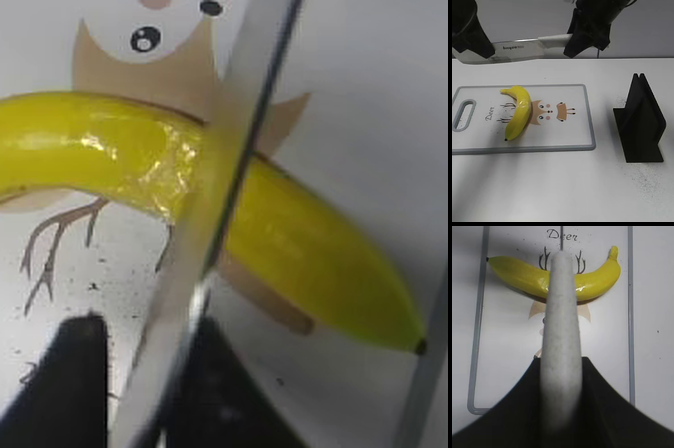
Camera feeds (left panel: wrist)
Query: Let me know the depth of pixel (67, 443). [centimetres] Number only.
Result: 8.6
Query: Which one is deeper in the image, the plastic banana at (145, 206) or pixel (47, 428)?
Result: plastic banana at (145, 206)
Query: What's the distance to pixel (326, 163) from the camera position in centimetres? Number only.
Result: 31.9
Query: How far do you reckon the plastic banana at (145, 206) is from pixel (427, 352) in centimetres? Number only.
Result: 11.0
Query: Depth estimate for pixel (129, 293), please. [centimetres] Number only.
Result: 31.7
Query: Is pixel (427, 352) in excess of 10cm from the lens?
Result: yes
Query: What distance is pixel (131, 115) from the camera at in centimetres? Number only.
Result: 28.7
